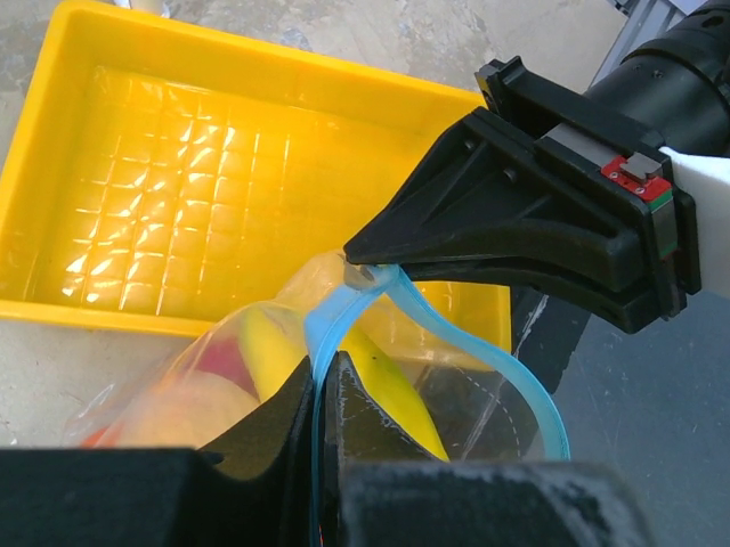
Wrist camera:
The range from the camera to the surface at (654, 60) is 17.0 cm.
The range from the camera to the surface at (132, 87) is 41.8 cm.
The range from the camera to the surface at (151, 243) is 38.8 cm.
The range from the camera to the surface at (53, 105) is 34.8 cm.
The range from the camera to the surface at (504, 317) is 38.5 cm.
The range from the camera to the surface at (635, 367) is 47.3 cm.
